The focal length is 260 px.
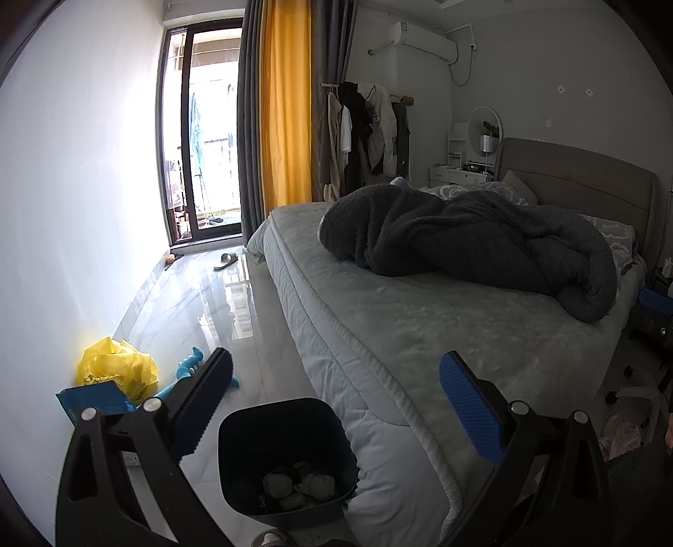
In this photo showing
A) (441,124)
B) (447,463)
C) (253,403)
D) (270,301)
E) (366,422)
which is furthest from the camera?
(441,124)

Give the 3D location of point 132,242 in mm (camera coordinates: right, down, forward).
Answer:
(-1264, -231, 1243)

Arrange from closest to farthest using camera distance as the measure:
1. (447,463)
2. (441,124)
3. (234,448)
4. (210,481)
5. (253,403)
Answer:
1. (447,463)
2. (234,448)
3. (210,481)
4. (253,403)
5. (441,124)

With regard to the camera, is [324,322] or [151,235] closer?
[324,322]

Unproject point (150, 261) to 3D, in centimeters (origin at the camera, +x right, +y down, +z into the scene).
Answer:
(-133.5, -13.0, 152.5)

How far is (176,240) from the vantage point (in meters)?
2.13

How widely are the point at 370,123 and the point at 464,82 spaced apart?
57.55 inches

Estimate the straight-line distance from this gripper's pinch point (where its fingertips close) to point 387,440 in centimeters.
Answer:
21.8

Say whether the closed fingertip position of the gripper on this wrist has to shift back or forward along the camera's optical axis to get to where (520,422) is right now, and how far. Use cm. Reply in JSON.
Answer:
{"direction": "back", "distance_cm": 7.5}

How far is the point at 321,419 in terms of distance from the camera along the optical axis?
45.5cm

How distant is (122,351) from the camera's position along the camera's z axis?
0.71m

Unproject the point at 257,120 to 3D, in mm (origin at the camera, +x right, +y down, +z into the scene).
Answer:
(-594, -1227, 1658)

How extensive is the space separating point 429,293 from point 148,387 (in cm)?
100.7

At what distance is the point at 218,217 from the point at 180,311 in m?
1.35

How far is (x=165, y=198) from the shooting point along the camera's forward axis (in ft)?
6.16

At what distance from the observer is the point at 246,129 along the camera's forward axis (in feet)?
5.49

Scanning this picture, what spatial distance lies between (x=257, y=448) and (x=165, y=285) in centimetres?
149.2

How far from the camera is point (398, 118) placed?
1918 millimetres

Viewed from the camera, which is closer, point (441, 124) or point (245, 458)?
point (245, 458)

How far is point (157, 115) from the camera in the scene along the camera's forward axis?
151.3 centimetres

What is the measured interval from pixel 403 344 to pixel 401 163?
2.14m

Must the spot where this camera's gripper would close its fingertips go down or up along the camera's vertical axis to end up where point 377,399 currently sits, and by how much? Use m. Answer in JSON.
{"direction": "down", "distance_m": 0.121}

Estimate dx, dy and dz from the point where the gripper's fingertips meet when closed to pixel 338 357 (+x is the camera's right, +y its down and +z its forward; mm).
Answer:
(6, 93, 283)

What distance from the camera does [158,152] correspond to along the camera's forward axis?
166.5 centimetres

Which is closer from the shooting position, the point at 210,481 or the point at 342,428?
the point at 342,428

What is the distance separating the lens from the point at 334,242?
24.66 inches

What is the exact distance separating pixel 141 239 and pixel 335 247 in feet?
5.02
